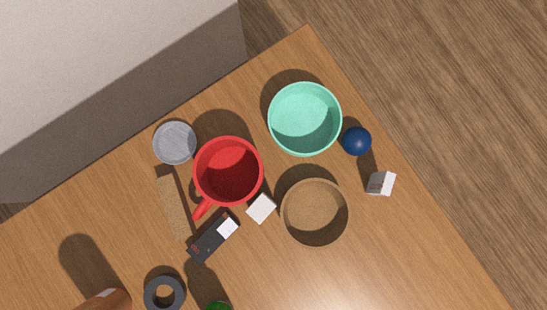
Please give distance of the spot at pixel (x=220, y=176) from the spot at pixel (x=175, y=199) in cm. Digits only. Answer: 7.1
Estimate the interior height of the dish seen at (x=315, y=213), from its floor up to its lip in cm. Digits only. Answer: 3.1
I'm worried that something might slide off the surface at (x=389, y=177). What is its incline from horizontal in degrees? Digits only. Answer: 0
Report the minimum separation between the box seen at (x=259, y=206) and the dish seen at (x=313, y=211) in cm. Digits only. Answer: 0.6
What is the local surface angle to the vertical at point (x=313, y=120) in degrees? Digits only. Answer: 90
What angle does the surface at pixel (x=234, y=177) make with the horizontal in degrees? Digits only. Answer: 0
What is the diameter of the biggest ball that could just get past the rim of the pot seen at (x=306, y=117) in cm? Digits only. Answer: 9.6
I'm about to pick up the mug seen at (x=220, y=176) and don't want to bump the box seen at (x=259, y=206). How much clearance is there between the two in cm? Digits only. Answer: 0.6
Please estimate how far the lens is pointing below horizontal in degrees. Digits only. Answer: 85
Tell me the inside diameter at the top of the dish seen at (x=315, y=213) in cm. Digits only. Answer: 8.8
